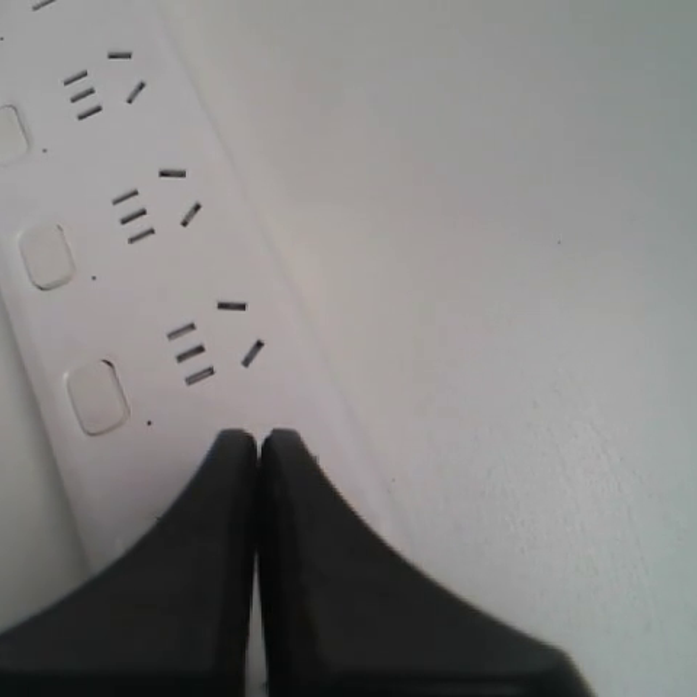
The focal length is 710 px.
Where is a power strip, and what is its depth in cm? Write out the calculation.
Position in the image: (160, 327)
Edge pixels: (11, 315), (260, 233)
Size in the image = sqrt((260 - 11)**2 + (315 - 233)**2) = 262 px
Actual size ~ 7.0 cm
Distance from the camera = focal length * actual size / size in the image = 710 * 7.0 / 262 = 19.0 cm
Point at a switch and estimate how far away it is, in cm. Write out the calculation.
Position in the image: (96, 395)
Edge pixels: (86, 366), (110, 430)
Size in the image = sqrt((110 - 86)**2 + (430 - 366)**2) = 68 px
Actual size ~ 1.8 cm
Distance from the camera = focal length * actual size / size in the image = 710 * 1.8 / 68 = 18.8 cm
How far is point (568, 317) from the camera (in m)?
0.196
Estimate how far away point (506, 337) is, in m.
0.197
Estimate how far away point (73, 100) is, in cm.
20.8
